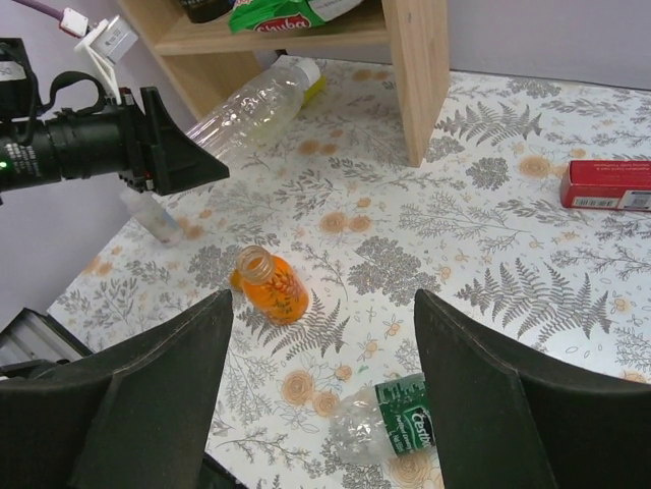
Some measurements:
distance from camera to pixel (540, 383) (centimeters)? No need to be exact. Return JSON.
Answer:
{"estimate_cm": 7}
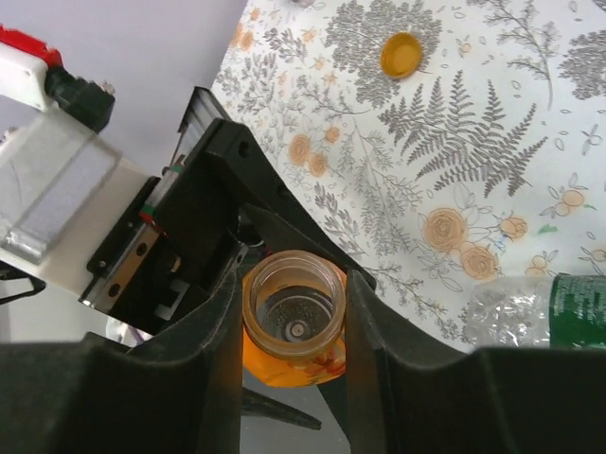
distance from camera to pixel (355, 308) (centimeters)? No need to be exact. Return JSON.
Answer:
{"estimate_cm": 10}
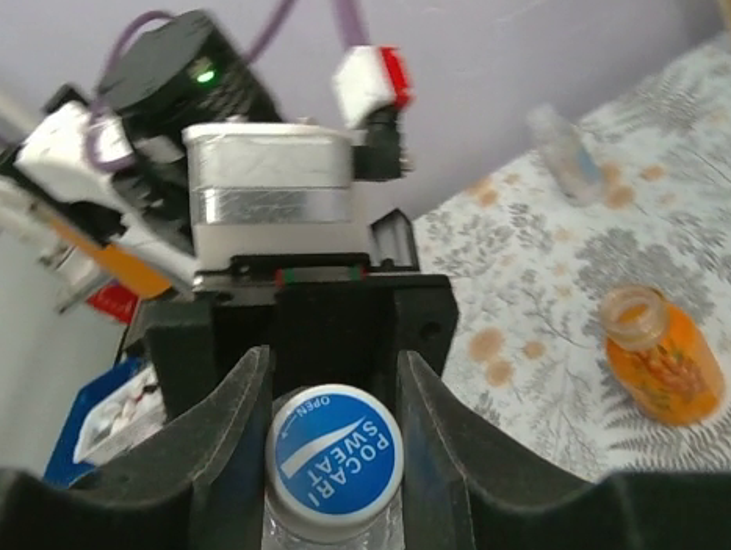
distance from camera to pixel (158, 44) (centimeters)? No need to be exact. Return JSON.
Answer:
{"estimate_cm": 24}
